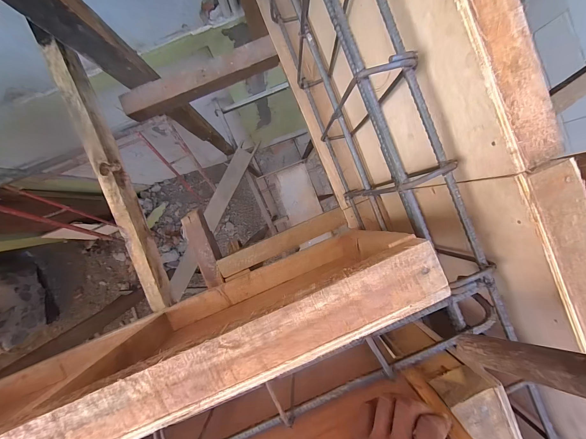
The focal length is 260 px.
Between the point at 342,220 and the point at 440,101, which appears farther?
the point at 342,220

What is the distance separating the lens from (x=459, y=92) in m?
0.30

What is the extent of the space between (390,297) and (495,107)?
23.1 cm

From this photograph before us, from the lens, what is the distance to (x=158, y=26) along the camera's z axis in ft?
2.96

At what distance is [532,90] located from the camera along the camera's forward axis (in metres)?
0.27

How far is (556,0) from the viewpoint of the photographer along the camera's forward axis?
1401 millimetres

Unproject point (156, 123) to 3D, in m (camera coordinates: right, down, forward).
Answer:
(-0.868, -0.608, 1.612)

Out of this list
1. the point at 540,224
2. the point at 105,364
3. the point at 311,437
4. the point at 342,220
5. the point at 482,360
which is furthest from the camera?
the point at 342,220

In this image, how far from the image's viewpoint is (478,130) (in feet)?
0.98

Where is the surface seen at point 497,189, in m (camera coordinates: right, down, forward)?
(0.244, -0.036, 0.305)

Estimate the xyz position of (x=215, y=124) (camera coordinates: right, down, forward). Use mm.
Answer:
(-504, -609, 1643)

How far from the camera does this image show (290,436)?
327 mm

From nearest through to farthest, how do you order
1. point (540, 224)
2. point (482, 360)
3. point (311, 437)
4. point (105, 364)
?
point (482, 360)
point (540, 224)
point (311, 437)
point (105, 364)

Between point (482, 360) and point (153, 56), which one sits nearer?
point (482, 360)

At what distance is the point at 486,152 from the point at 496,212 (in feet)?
0.26

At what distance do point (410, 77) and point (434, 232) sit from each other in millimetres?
292

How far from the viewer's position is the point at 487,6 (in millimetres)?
264

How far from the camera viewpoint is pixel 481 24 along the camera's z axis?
26.5cm

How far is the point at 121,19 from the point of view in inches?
32.43

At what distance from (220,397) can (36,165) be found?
2.10 m

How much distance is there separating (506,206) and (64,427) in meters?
0.55

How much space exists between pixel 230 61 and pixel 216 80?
0.06m

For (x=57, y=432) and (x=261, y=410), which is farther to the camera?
(x=261, y=410)
